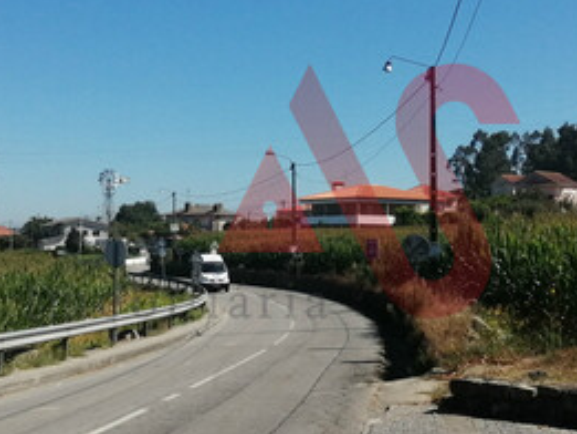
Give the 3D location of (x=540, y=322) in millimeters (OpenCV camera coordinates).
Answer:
(5359, 2238, 21270)

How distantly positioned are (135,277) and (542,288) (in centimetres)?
4863

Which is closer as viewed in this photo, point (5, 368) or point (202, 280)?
point (5, 368)

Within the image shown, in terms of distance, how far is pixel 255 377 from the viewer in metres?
20.4

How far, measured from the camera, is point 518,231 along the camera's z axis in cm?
2658

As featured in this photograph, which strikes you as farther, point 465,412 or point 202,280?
point 202,280

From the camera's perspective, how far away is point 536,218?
29295 mm

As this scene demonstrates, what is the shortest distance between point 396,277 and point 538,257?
17343 mm

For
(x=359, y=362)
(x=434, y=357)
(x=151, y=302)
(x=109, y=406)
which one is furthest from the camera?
(x=151, y=302)

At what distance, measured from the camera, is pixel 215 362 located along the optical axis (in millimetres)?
24342

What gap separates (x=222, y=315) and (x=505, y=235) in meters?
20.5

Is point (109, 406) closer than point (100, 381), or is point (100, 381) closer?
point (109, 406)

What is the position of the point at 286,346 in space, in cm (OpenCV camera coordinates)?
(-7, 371, 2850)

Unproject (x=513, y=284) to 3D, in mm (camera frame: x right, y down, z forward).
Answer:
(5320, 1596, 23566)

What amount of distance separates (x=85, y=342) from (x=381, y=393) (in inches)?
552

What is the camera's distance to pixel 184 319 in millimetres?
38213

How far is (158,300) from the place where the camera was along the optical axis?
42.8m

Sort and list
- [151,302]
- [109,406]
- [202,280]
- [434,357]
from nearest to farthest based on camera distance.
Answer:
[109,406] → [434,357] → [151,302] → [202,280]

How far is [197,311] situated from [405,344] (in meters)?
17.1

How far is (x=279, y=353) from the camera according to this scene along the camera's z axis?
26386 mm

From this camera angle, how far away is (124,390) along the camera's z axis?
18136mm

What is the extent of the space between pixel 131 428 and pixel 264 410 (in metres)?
2.73

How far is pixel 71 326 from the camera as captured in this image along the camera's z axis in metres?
23.9
